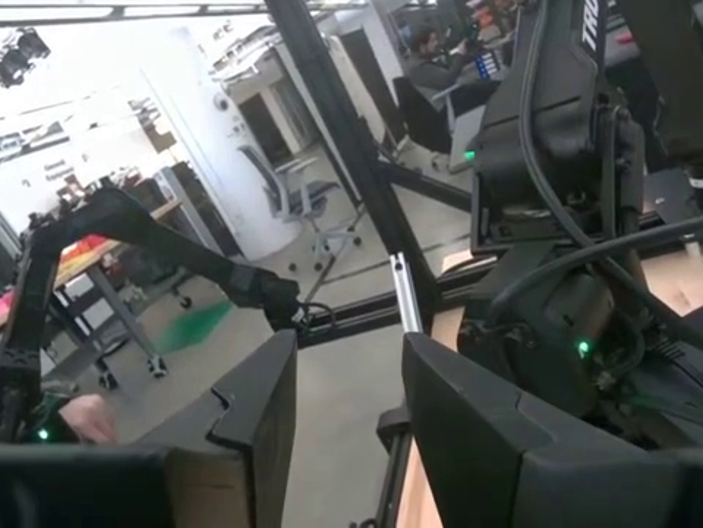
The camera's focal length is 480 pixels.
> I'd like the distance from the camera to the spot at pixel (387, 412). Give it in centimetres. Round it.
Roughly 55 cm.
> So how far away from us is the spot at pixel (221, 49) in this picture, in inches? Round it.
Roughly 171 in.
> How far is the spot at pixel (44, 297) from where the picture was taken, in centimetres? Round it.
Roughly 55 cm.
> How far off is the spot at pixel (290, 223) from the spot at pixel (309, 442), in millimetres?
Roughly 2744 mm.
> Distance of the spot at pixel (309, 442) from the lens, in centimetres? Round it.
Roughly 209 cm.
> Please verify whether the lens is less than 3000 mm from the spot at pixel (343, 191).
No.
